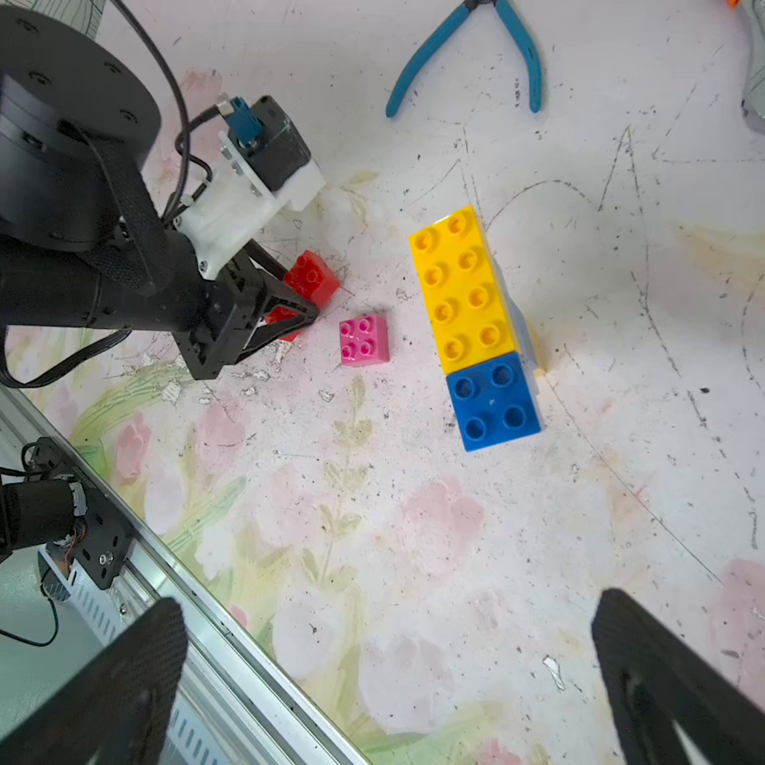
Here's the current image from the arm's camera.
To swap the pink square brick at [362, 333] and the dark blue square brick at [489, 389], which way should someone at the camera slide the pink square brick at [362, 333], right or left? Format: JSON -> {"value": "right"}
Suppose the dark blue square brick at [489, 389] and the pink square brick at [362, 333] swapped spots. In the image, which side of the pink square brick at [362, 333] would the dark blue square brick at [489, 389] then be on: left or right? Format: JSON -> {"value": "left"}
Does the dark blue square brick at [489, 389] fail to be nearer the lens than the pink square brick at [362, 333]? Format: JSON -> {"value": "no"}
